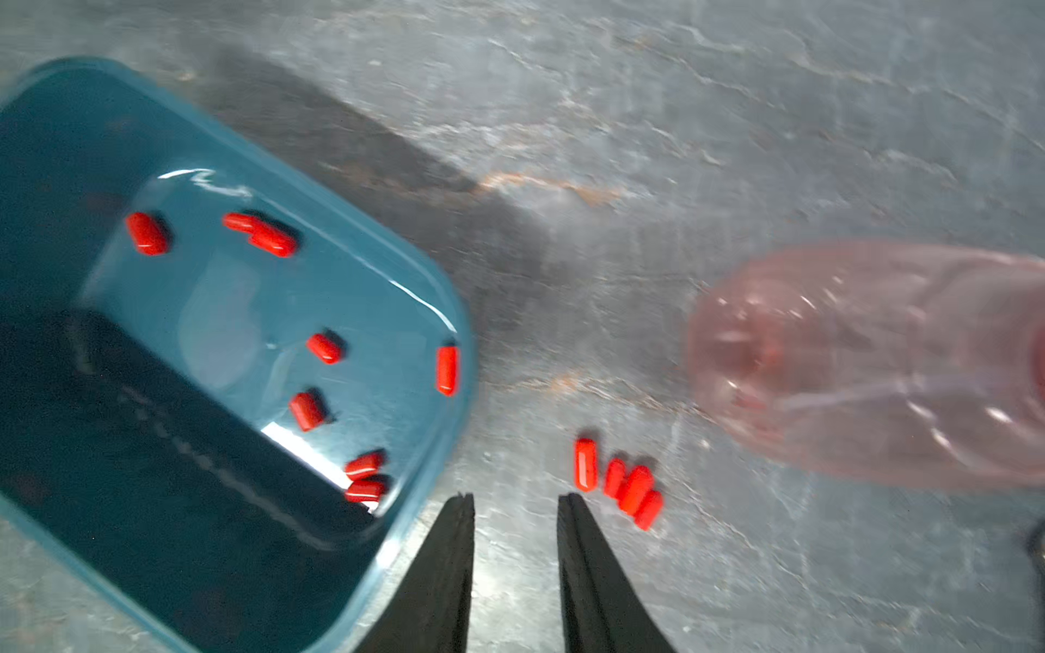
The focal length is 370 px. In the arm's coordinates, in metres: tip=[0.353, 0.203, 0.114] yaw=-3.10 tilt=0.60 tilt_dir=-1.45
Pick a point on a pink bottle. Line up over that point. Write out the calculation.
Pink bottle: pixel (865, 355)
Going straight down, the gripper lands at: (527, 445)
Error right in the image: about 0.173 m
Error up in the image: about 0.046 m
Image right, in the arm's axes = (cos(yaw), sin(yaw)) = (cos(-3.10), sin(-3.10)) = (-0.999, -0.042)
Image up, in the arm's axes = (-sin(yaw), cos(yaw)) = (0.042, -0.999)
Move = error right * image right + error up * image up = 0.173 * (-0.999, -0.042) + 0.046 * (0.042, -0.999) = (-0.171, -0.053) m
Target = tip + move = (0.353, 0.203) + (-0.171, -0.053) = (0.182, 0.150) m
Distance to move = sqrt((-0.171)^2 + (-0.053)^2) = 0.179 m
Lined up before the move (within 0.02 m)? 0.179 >= 0.02, so no
